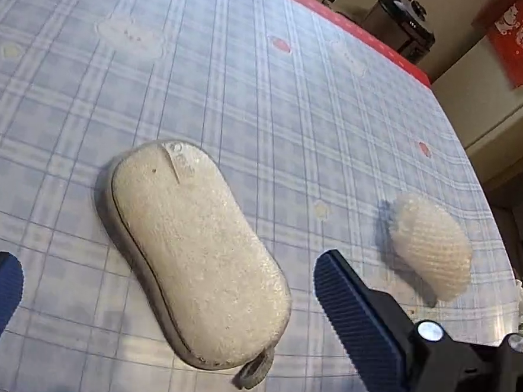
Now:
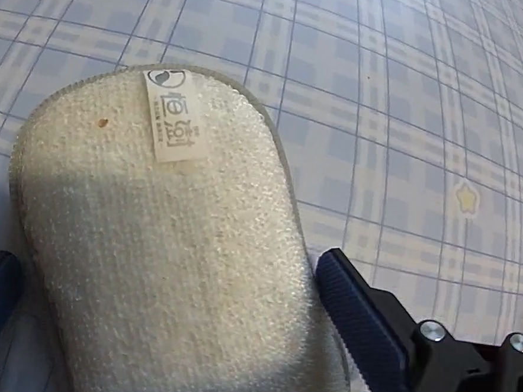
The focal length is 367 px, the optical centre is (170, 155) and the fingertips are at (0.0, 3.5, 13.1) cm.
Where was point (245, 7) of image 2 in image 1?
[197, 105]
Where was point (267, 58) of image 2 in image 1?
[210, 136]
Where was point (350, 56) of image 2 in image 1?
[252, 134]
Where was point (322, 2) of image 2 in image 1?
[237, 102]
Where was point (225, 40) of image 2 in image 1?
[188, 125]
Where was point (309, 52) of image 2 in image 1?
[231, 133]
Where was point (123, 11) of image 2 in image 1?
[132, 102]
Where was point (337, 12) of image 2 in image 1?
[245, 108]
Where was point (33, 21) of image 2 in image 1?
[78, 101]
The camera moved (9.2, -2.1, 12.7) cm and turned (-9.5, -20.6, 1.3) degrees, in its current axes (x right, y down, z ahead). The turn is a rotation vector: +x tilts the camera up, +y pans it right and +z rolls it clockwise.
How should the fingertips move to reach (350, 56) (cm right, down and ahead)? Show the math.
In image 1: (252, 134)
Lens distortion: too large to triangulate
Depth by eye: about 13.9 cm
Right of the camera: about 7.7 cm
Down from the camera: about -4.2 cm
From the fingertips = (right, down, depth) - fingertips = (7.7, -4.2, 13.9) - (0.0, 3.5, 13.1) = (7.7, -7.7, 0.8) cm
If I closed now, would that point be between the fingertips? no
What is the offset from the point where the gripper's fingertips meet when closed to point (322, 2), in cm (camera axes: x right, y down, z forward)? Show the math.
In image 1: (237, 102)
Lens distortion: too large to triangulate
Depth by eye: about 15.0 cm
Right of the camera: about 7.1 cm
Down from the camera: about -7.1 cm
From the fingertips = (right, down, depth) - fingertips = (7.1, -7.1, 15.0) - (0.0, 3.5, 13.1) = (7.1, -10.6, 1.9) cm
If I closed now, would that point be between the fingertips? no
